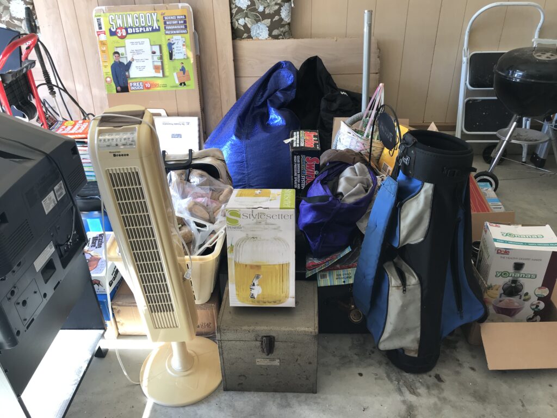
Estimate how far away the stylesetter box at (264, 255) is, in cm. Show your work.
Edges: (260, 188), (260, 306)
Actual size ≈ 37.6 cm
Size in the image = 306 − 188 = 118 px
Focal length ≈ 430 px
Distance from the camera = focal length × actual size ÷ size in the image = 430 × 37.6 ÷ 118 = 137.0 cm
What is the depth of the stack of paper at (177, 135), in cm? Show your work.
Edges: (156, 132), (200, 132)
Actual size ≈ 28.8 cm
Size in the image = 200 − 156 = 44 px
Distance from the camera = focal length × actual size ÷ size in the image = 430 × 28.8 ÷ 44 = 281.5 cm
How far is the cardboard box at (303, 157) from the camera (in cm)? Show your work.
Edges: (296, 130), (300, 192)
Actual size ≈ 27.9 cm
Size in the image = √((300 − 296)² + (192 − 130)²) = 62 px
Distance from the camera = focal length × actual size ÷ size in the image = 430 × 27.9 ÷ 62 = 193.5 cm
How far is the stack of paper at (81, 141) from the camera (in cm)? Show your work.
Edges: (82, 119), (88, 181)
Actual size ≈ 32.8 cm
Size in the image = √((88 − 82)² + (181 − 119)²) = 62 px
Distance from the camera = focal length × actual size ÷ size in the image = 430 × 32.8 ÷ 62 = 227.5 cm
